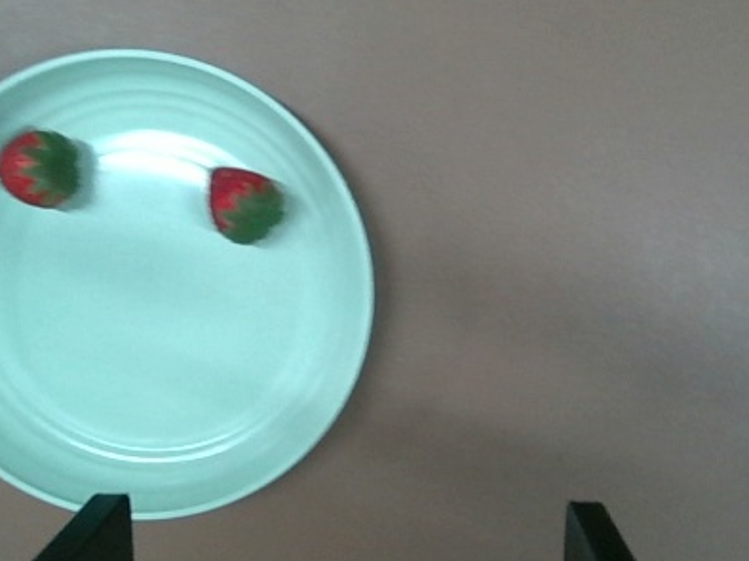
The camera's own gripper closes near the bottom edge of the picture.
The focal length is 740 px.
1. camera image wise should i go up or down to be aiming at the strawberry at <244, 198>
up
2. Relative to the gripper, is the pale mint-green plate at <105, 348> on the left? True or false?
true
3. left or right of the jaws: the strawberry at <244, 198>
left
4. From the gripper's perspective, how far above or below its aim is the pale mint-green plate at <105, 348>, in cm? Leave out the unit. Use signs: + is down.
-0.9
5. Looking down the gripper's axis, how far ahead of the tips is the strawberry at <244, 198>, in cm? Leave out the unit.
14.1
